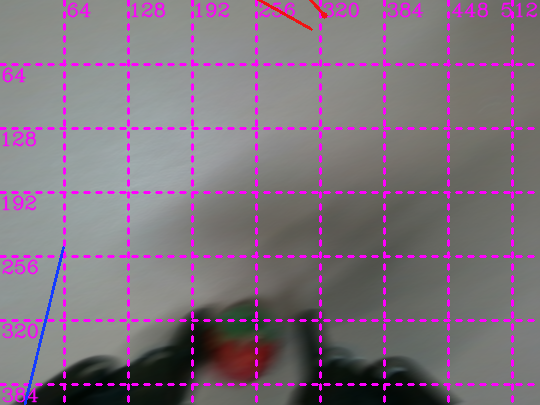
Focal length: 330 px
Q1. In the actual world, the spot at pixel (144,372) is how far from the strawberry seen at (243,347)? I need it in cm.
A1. 4.4 centimetres or so.

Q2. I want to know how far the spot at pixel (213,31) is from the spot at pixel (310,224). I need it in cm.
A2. approx 10.2 centimetres

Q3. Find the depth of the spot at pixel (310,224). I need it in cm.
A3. Its depth is about 16.1 centimetres.

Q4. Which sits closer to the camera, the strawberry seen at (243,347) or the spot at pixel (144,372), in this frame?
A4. The spot at pixel (144,372), it seems.

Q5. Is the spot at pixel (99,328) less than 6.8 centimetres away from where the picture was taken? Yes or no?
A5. no

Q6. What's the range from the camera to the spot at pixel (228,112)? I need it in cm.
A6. It's about 15.4 centimetres away.

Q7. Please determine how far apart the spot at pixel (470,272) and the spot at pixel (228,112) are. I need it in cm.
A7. About 14.9 centimetres apart.

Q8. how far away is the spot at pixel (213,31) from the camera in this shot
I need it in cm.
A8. The depth is 15.0 centimetres.

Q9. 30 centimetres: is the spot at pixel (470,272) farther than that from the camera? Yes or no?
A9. no

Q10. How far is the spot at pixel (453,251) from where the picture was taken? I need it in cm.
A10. That's 16.9 centimetres.

